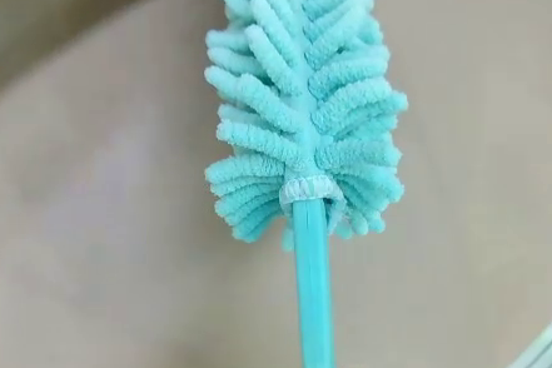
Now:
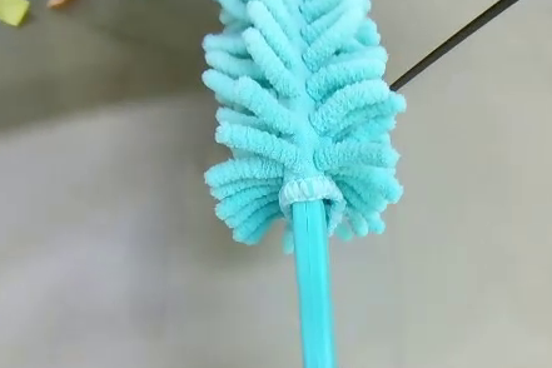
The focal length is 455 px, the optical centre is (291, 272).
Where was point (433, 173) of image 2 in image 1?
out of view
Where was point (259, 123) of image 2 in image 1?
moved
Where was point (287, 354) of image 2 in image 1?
hidden
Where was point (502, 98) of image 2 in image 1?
out of view
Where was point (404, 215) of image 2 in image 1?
[388, 33]
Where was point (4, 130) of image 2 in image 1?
[14, 79]
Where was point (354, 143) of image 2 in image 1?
moved
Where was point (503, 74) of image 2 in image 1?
out of view
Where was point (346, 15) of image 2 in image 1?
moved
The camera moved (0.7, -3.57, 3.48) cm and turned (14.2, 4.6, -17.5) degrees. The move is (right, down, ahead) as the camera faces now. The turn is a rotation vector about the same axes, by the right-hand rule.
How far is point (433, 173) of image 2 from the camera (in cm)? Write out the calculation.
Match in image 1: out of view, so can't triangulate
Depth ≈ 34.0 cm
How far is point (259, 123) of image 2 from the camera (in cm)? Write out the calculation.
Match in image 1: it moved, so can't triangulate
Depth ≈ 12.6 cm
